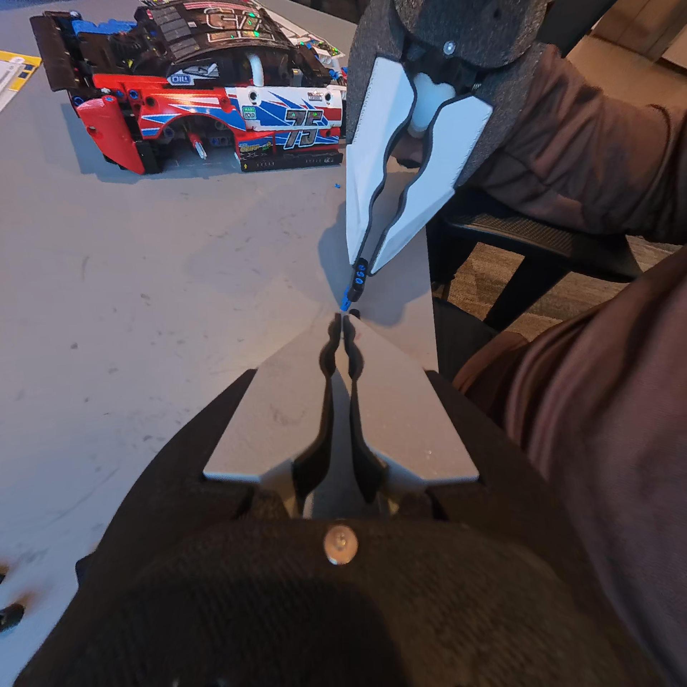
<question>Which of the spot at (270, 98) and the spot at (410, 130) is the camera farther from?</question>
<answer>The spot at (270, 98).</answer>
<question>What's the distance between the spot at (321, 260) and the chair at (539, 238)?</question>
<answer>I get 22.8 cm.</answer>
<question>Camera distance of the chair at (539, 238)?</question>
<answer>I'd say 28.9 cm.</answer>
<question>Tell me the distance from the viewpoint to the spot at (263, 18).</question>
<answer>About 22.9 cm.</answer>
